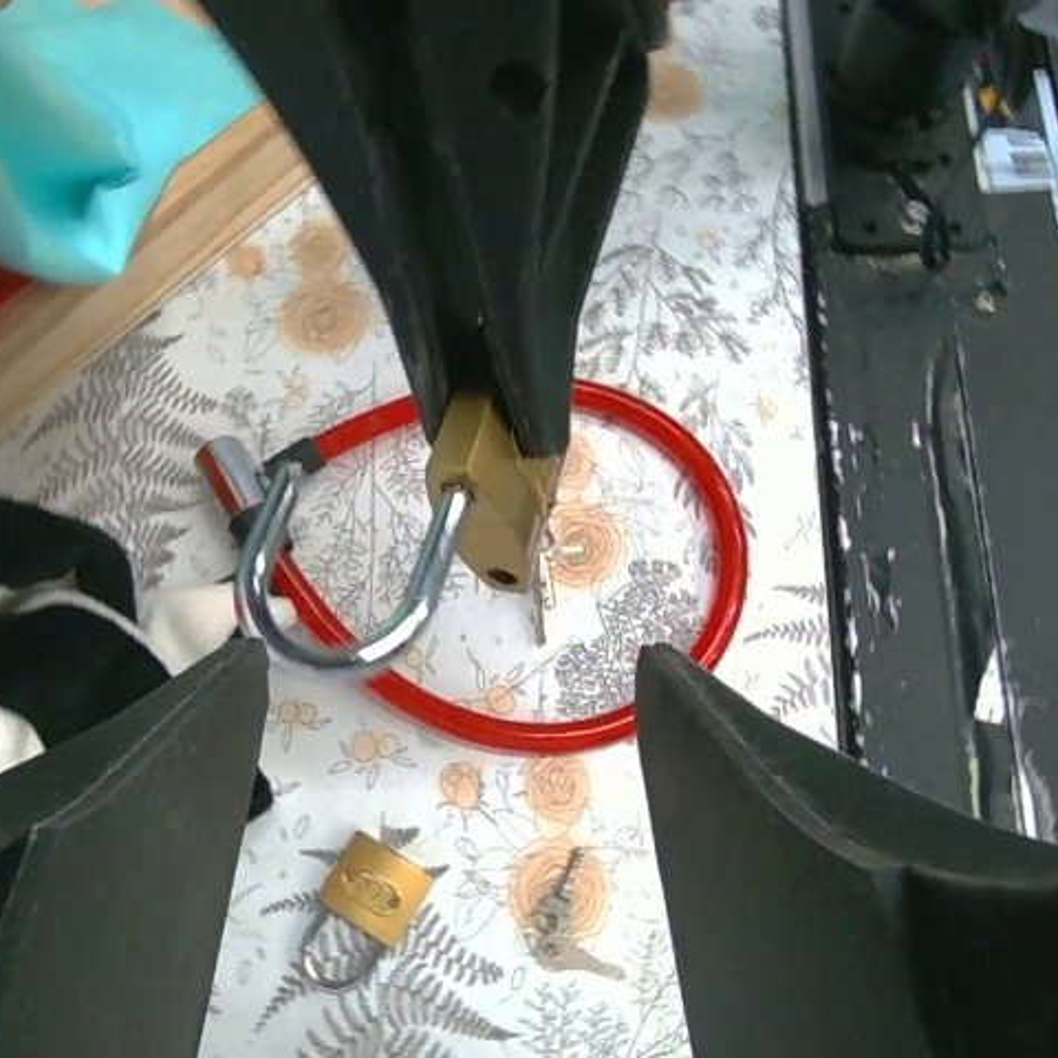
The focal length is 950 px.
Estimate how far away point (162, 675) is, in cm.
36.7
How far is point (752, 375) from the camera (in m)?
0.45
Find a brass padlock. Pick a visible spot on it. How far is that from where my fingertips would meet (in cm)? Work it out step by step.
Where the fingertips would meet: at (451, 658), depth ≈ 14.9 cm
Brass padlock: at (373, 893), depth ≈ 37.1 cm
Ahead = object depth − fingertip depth = 37.1 − 14.9 = 22.2 cm
Right of the fingertips ≈ -3.4 cm
Down from the fingertips ≈ 12.0 cm
Total distance = √(ahead² + right² + down²) = √(22.2² + (-3.4)² + 12.0²) = 25.5 cm
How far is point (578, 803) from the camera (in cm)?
38.8
